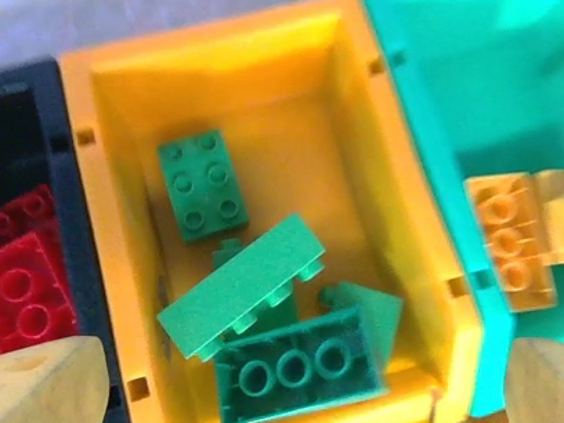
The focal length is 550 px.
Which is nearer the right edge of the frame, the green lego seen at (195,162) or the green brick seen at (308,365)?
the green brick
A tight bounding box around the green lego seen at (195,162) must grow to also include the green brick seen at (308,365). Which side edge has to be pushed outward, the right or left one?
right
